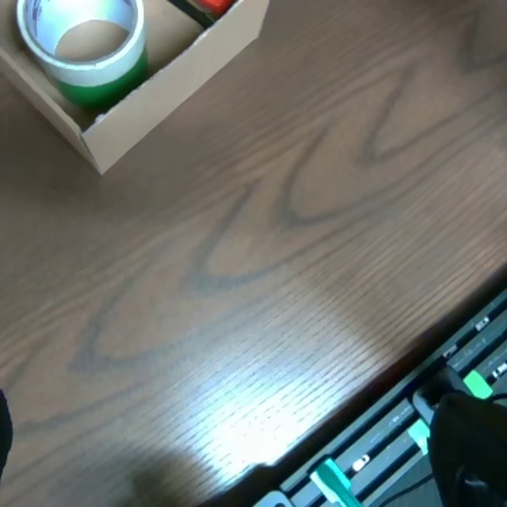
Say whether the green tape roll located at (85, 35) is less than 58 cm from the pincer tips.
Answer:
Yes.
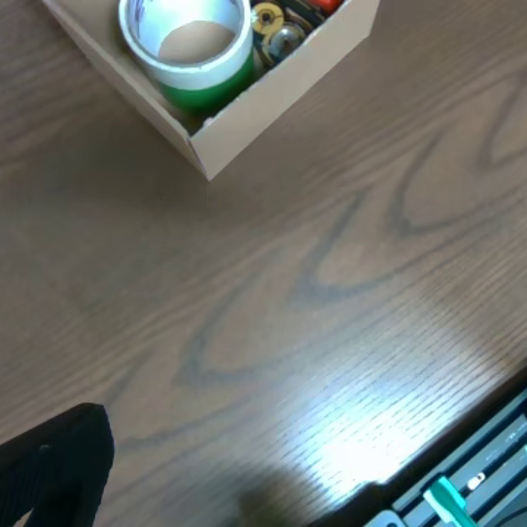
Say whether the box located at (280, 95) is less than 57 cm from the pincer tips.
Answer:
Yes.
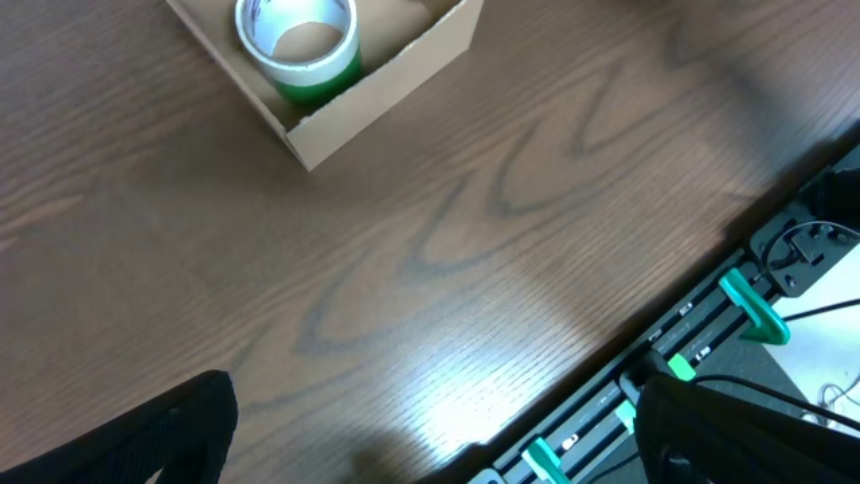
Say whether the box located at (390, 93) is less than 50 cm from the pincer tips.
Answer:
Yes.
